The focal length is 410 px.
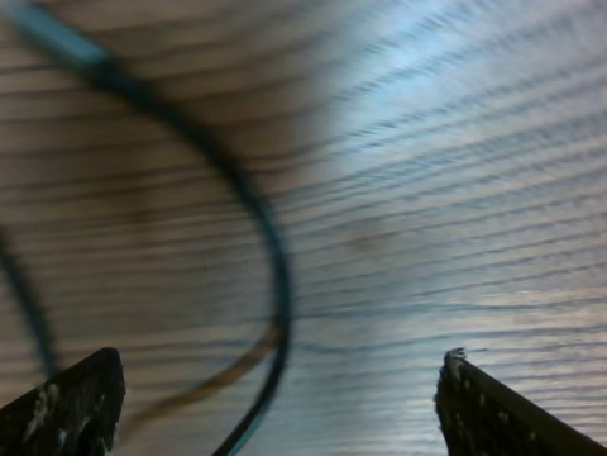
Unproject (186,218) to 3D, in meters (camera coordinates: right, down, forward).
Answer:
(-0.034, -0.003, 0.119)

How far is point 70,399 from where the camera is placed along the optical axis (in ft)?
0.231

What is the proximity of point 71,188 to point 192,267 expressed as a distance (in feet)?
0.137

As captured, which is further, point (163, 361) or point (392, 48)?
point (163, 361)

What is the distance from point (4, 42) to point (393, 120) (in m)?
0.105

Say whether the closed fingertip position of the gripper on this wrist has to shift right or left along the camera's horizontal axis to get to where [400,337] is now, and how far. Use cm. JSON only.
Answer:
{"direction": "right", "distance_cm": 3.6}

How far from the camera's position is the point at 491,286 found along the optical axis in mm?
128

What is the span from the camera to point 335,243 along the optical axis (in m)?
0.122

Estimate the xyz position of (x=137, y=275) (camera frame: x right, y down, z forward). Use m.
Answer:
(-0.051, 0.015, 0.124)

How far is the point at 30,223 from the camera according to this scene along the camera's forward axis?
118 millimetres

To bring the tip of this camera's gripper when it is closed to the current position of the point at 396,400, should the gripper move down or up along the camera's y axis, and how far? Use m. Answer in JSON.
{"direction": "down", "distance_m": 0.024}

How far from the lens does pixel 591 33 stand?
0.107m

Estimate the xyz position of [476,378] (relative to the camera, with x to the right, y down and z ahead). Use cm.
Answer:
(3.4, 2.9, 8.1)

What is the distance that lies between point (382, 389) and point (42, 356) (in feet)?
0.374

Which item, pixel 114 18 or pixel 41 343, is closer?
pixel 114 18

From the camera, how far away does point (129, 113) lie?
0.359ft

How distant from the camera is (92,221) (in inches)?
4.66

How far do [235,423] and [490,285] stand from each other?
96 millimetres

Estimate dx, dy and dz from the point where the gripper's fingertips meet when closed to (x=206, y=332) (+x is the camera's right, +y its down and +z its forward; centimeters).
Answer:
(-2.6, -0.1, 3.5)

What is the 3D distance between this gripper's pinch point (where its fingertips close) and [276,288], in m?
0.035

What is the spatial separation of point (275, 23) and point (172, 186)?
5.2 cm

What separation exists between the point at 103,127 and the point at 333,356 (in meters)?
0.098

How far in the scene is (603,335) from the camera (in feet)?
0.438

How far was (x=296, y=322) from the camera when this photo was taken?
130mm
